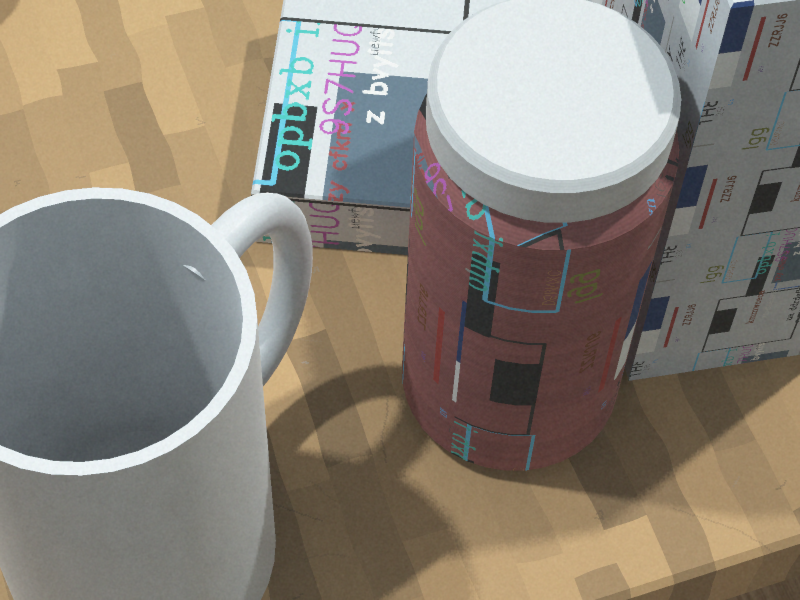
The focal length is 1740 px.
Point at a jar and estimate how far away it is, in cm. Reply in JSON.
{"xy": [533, 226], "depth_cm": 38.3}
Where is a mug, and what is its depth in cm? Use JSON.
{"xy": [131, 374], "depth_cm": 45.5}
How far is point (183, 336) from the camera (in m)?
0.43
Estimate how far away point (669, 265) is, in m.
0.45
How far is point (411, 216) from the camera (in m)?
0.42
